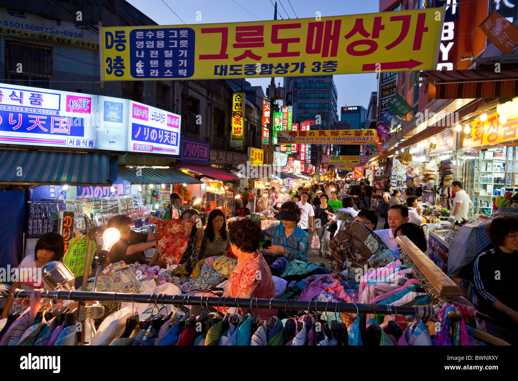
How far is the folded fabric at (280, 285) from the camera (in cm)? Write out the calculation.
Endpoints: (276, 276), (276, 296)
Physical size ~ 25.7 cm
Size in pixels = 296 - 276 = 20 px
Focal length ~ 310 px
Depth = focal length * physical size / size in pixels = 310 * 25.7 / 20 = 398.4 cm
